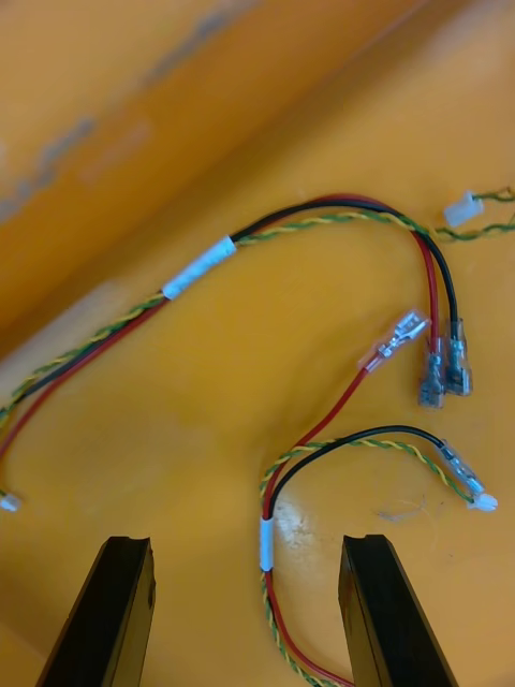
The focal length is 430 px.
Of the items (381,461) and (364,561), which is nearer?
(364,561)

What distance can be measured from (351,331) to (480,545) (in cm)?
9.5

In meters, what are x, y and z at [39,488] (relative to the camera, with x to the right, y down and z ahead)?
(-0.072, 0.050, 0.146)

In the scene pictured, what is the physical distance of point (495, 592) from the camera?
0.511ft

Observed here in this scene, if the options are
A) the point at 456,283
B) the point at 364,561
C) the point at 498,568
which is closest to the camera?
the point at 364,561

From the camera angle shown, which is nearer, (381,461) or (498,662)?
(381,461)

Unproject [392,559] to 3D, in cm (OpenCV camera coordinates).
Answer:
(3.2, 4.8, 9.3)

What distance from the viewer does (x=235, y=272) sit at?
12.0cm

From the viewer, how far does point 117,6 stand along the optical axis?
0.046 metres

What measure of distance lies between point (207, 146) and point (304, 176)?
0.105 feet

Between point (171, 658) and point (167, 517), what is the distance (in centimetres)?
7.2

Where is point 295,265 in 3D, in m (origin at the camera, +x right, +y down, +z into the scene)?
(0.013, -0.022, 0.119)

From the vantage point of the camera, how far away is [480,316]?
12.2 centimetres

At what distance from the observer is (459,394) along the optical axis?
124 mm

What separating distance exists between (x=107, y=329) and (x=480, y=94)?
11.6cm

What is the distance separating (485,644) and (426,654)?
0.426ft

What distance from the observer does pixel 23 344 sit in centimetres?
12.8

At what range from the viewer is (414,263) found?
0.386 feet

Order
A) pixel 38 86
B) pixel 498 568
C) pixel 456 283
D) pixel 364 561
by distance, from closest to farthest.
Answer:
pixel 38 86 → pixel 364 561 → pixel 456 283 → pixel 498 568

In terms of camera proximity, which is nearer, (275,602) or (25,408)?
(25,408)

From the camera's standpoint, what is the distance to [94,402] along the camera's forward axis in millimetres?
134

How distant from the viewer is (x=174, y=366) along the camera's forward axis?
0.424 feet

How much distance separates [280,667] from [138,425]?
122 millimetres
